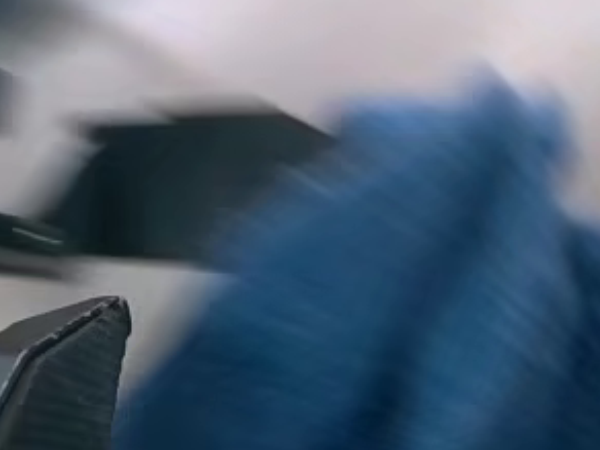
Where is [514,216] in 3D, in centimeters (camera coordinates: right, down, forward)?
(2.7, -0.1, 10.0)

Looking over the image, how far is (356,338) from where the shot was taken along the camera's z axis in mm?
104

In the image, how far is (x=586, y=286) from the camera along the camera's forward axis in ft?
0.322

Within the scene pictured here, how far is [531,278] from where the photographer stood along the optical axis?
97 mm

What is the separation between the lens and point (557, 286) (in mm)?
97

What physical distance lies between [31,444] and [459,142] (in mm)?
62

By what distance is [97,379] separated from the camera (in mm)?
91

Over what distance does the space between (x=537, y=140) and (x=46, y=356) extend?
6.4cm

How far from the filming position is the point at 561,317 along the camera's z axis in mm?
96

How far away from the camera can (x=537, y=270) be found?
9.7cm

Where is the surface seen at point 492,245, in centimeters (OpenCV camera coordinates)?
(2.4, 0.3, 10.0)

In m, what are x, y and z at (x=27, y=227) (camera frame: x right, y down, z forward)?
(-0.051, 0.000, 0.153)

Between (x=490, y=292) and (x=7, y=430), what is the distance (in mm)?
56

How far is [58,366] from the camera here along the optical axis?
80 millimetres

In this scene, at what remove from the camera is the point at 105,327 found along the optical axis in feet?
0.309
